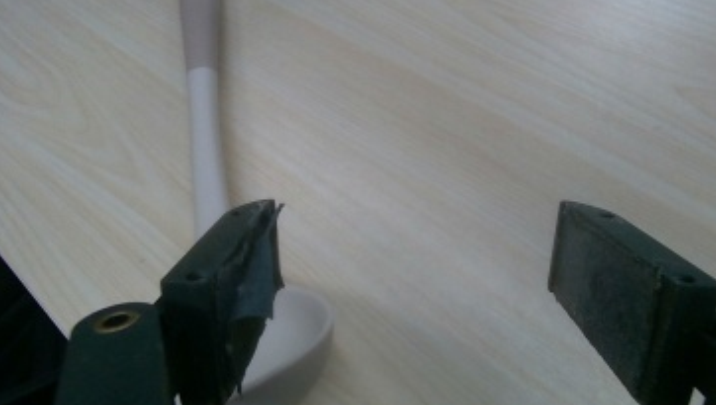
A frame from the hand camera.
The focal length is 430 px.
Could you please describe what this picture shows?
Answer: A pale ladle with a two-tone handle lies on a light wood-grain surface, with two dark gripper fingers in the foreground.
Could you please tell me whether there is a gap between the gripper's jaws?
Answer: Yes, there is.
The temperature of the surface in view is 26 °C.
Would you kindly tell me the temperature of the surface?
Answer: The surface is at 26 °C.
For this image, is the ladle @ (216,172) less than 0.1 m away from the camera?
Answer: No.
